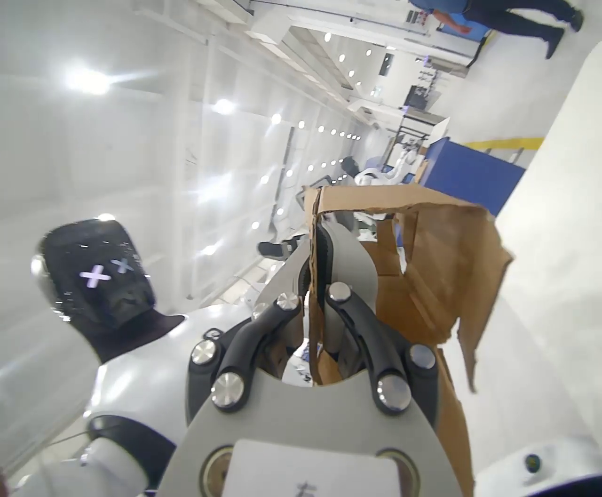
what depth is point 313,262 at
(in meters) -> 0.109
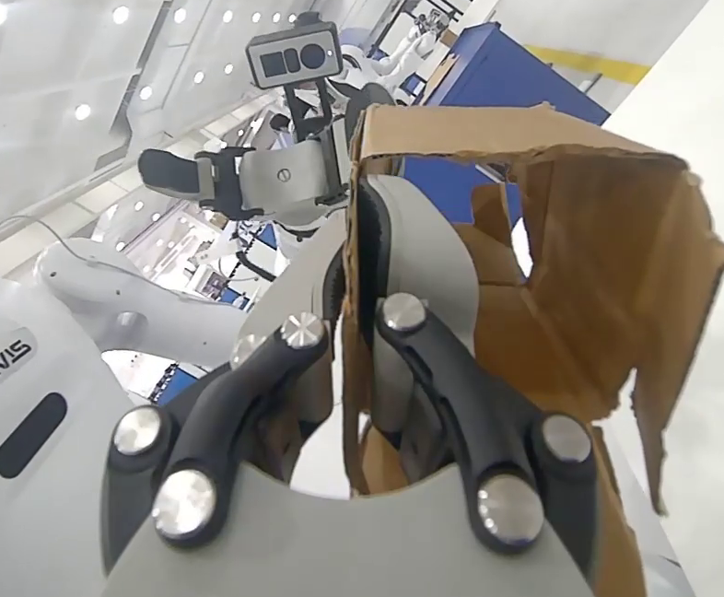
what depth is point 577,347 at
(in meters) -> 0.162
